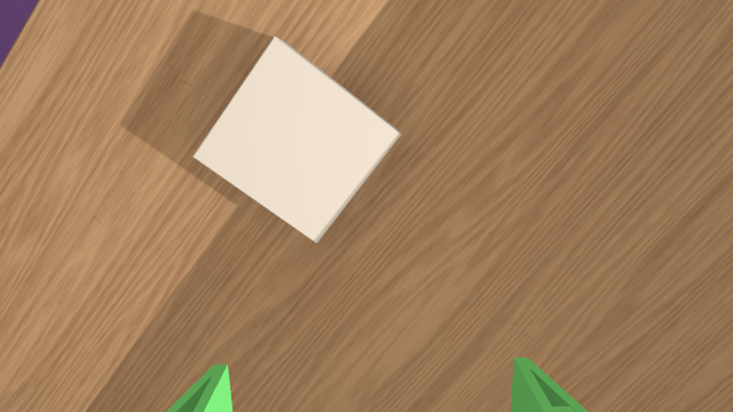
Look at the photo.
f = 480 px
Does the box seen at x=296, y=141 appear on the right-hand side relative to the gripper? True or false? False.
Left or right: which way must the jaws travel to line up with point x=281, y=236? Left.
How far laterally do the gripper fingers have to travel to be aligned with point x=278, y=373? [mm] Left 71 millimeters.
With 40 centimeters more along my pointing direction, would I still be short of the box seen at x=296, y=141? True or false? False.
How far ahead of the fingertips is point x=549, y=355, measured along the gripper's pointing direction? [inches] Roughly 9.9 inches.
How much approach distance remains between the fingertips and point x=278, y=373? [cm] Roughly 24.9 centimeters.
